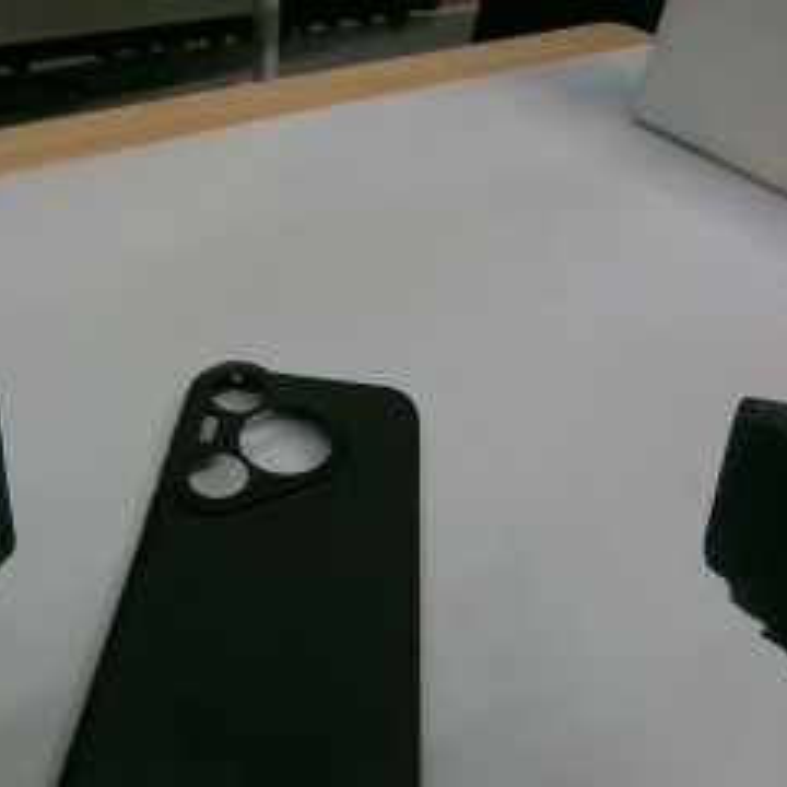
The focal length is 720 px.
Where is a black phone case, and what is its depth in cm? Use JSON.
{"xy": [286, 591], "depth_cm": 18.5}
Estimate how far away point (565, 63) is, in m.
0.52
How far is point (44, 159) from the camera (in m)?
0.40
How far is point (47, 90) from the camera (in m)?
1.95
